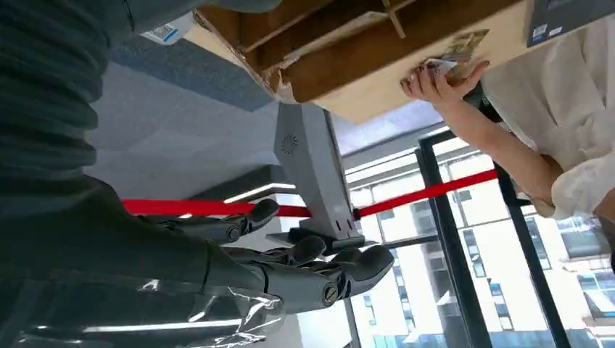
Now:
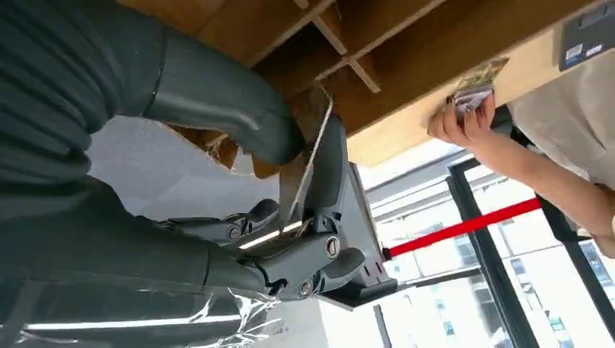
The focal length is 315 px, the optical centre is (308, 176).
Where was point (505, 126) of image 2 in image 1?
[475, 98]
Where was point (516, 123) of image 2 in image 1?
[485, 95]
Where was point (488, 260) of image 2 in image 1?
[445, 228]
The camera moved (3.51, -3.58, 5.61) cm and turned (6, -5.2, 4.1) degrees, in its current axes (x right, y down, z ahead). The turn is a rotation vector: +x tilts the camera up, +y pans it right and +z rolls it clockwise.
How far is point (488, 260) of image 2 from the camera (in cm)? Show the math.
Match in image 1: (445, 228)
Lens distortion: small
Without the rotation = (445, 228) rotated by (-6, 5.2, -4.1) degrees = (489, 254)
Parallax in y = 254 - 260 = -6 px, too small to triangulate
Estimated depth: about 275.4 cm
